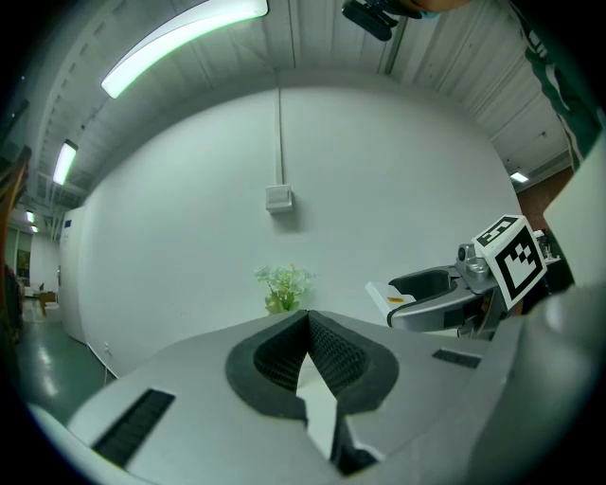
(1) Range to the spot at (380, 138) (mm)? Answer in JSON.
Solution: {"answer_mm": 553}
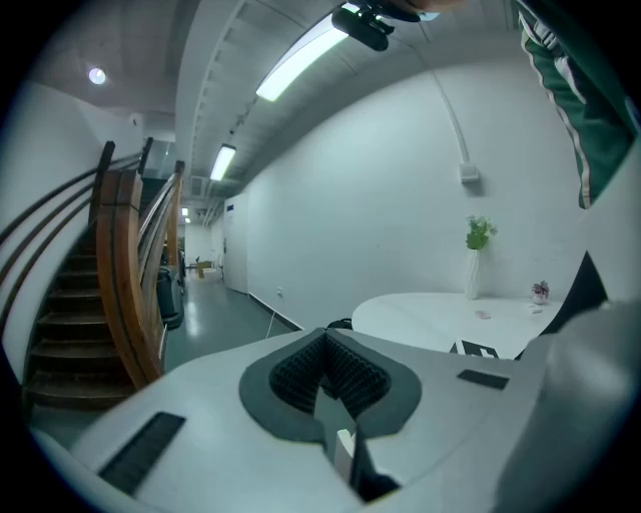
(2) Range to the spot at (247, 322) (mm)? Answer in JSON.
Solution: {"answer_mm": 1750}
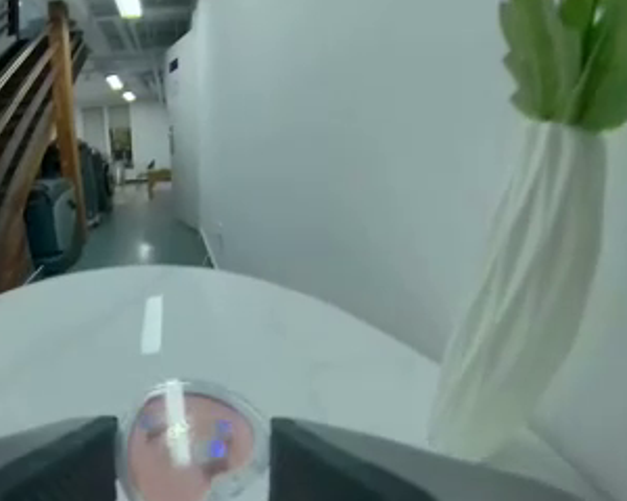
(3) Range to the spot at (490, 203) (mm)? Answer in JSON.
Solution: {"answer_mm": 315}
